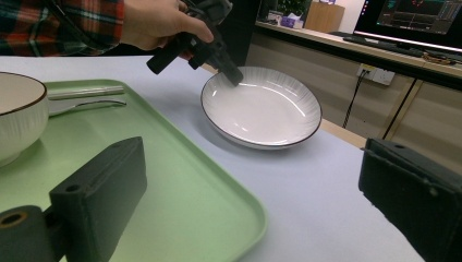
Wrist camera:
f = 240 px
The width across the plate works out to 17.5 centimeters.
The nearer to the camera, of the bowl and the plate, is the bowl.
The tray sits 23.7 centimeters from the camera.
